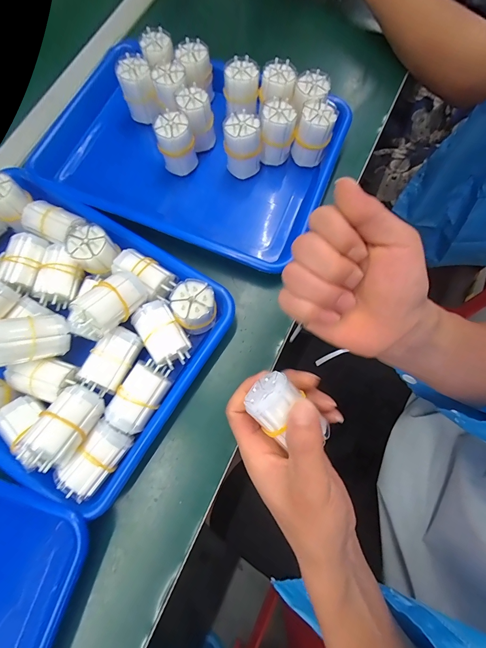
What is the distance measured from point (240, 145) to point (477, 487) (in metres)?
0.42

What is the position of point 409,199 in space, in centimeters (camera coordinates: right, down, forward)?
(33.6, -25.1, 61.2)

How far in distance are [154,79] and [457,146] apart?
1.611 ft

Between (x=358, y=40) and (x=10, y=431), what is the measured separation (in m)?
0.66

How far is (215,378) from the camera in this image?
31.9cm

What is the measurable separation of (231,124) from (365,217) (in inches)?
8.04

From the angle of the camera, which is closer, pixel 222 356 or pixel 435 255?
pixel 222 356

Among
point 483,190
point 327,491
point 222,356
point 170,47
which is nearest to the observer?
point 327,491

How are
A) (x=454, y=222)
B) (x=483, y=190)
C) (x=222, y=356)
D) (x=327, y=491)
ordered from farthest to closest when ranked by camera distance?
(x=454, y=222), (x=483, y=190), (x=222, y=356), (x=327, y=491)

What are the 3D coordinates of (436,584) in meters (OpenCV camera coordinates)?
(0.195, 0.262, 0.305)

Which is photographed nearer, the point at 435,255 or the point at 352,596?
the point at 352,596

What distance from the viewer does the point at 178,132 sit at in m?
0.32

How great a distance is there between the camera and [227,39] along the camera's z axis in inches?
22.84

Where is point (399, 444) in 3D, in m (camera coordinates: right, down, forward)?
(0.201, 0.155, 0.389)

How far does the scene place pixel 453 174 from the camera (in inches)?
21.45

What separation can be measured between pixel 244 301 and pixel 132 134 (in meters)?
0.26

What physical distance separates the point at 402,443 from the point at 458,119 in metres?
0.62

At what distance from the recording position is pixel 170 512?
0.926 ft

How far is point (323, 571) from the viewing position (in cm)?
20.6

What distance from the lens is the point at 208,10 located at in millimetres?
550

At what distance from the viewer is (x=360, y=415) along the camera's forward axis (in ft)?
1.35

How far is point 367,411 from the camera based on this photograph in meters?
0.41
